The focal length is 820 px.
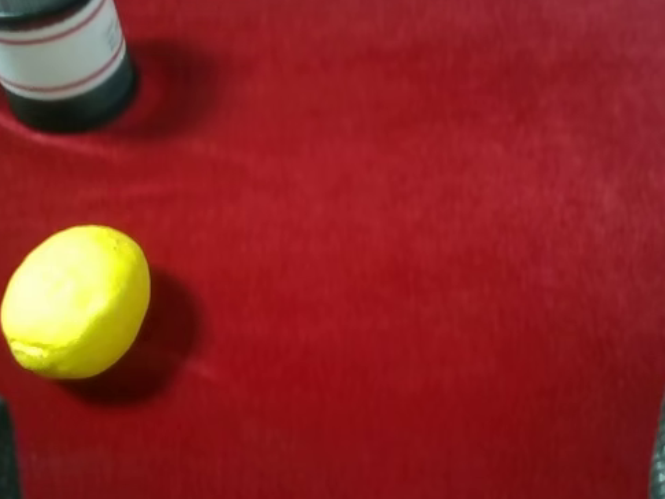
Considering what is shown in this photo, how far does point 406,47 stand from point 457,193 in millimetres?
119

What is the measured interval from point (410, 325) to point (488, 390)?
49 millimetres

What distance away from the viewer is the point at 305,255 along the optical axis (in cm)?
44.5

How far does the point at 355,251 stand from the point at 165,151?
0.135 meters

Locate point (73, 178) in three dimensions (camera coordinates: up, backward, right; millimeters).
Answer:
(41, -481, -152)

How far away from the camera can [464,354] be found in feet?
1.339

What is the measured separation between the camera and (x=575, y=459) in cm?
37.7

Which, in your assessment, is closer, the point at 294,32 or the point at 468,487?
the point at 468,487

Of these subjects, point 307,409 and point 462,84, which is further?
point 462,84

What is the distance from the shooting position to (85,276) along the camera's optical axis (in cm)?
38.0

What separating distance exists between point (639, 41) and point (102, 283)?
0.353 meters

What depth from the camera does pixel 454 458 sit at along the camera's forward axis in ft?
1.250

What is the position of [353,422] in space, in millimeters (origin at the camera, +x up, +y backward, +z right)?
(-82, -393, 10)

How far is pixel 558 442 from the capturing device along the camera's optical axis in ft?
1.255

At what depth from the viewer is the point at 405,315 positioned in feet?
1.382

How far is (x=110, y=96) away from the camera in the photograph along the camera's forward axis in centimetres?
49.2

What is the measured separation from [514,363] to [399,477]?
3.13 inches

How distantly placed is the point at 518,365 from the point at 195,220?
0.191 meters

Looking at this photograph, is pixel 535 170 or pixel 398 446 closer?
pixel 398 446

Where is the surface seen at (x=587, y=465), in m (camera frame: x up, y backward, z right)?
(-0.096, -0.376, 0.113)

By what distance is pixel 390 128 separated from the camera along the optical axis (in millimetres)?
490
